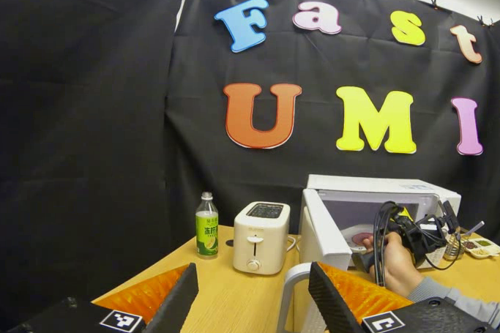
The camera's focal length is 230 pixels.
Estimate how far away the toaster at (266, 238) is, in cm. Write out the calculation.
Real size ≈ 12.0 cm
Edge pixels: (234, 235), (286, 240)
Size in the image = √((286 - 234)² + (240 - 235)²) = 52 px
Depth = focal length × real size / size in the image = 230 × 12.0 / 52 = 53.1 cm
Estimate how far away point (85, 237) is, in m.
0.609
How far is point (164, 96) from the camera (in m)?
0.929
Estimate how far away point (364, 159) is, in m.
0.859
